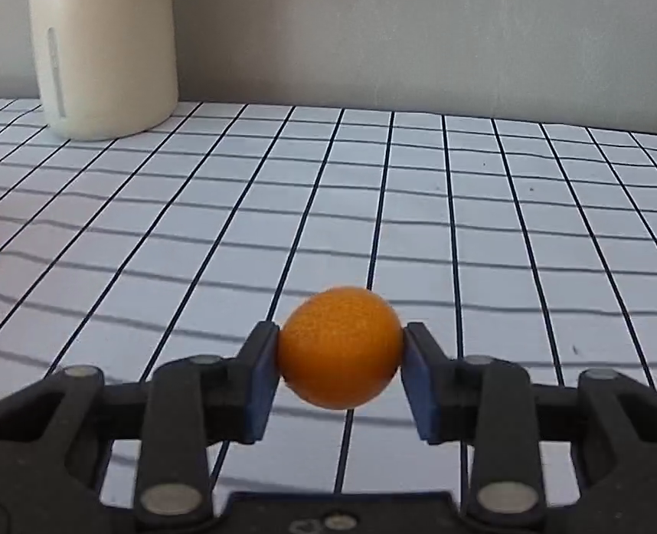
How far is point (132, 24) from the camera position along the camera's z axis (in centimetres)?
42.3

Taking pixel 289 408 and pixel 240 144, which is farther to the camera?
pixel 240 144

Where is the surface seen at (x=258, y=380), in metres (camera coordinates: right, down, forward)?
(-0.013, 0.022, 0.106)

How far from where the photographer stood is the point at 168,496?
2.39 inches

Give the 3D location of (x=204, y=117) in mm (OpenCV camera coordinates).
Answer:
(-115, -136, 505)

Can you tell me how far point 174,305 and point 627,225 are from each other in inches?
11.64

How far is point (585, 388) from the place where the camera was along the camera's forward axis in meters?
0.09

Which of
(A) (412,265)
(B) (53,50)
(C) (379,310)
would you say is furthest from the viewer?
(B) (53,50)

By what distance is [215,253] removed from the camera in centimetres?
33.0

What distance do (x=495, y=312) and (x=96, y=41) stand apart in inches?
14.54

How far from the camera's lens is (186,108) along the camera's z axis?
0.53 meters

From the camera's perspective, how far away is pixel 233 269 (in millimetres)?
319

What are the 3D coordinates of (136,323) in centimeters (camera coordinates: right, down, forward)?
(-9.7, 3.0, 27.9)

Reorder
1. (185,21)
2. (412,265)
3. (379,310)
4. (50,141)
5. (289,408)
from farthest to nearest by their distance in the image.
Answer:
(185,21), (50,141), (412,265), (289,408), (379,310)

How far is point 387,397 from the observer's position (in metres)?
0.24

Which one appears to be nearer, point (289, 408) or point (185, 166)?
point (289, 408)

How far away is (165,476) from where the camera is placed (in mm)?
64

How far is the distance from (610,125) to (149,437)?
0.57 m

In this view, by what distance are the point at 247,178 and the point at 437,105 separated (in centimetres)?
23.2

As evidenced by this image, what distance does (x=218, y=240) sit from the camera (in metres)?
0.34

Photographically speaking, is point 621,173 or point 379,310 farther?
point 621,173

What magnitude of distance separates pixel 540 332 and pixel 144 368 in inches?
7.58
